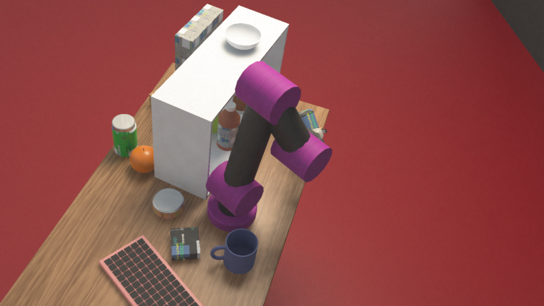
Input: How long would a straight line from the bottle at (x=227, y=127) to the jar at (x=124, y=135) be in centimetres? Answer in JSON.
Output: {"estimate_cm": 29}
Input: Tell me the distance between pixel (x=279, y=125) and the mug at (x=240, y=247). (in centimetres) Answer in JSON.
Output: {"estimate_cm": 38}
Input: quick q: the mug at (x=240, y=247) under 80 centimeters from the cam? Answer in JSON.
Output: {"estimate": false}
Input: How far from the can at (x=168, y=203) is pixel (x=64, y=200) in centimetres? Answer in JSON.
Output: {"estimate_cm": 130}
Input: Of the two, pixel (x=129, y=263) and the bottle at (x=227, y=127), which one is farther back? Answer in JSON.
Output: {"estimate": "bottle at (x=227, y=127)"}
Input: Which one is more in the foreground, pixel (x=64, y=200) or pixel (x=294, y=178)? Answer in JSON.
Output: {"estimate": "pixel (x=294, y=178)"}
